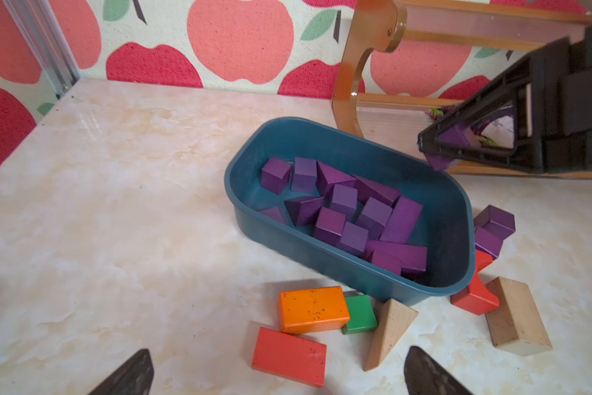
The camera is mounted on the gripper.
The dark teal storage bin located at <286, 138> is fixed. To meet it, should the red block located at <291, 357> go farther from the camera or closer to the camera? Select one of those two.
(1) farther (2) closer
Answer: (1)
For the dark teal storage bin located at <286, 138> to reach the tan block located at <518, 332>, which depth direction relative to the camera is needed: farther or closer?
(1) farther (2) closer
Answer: (2)
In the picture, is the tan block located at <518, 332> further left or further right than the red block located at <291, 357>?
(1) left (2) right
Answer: (2)
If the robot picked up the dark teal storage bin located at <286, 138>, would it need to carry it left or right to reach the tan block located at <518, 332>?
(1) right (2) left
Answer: (1)
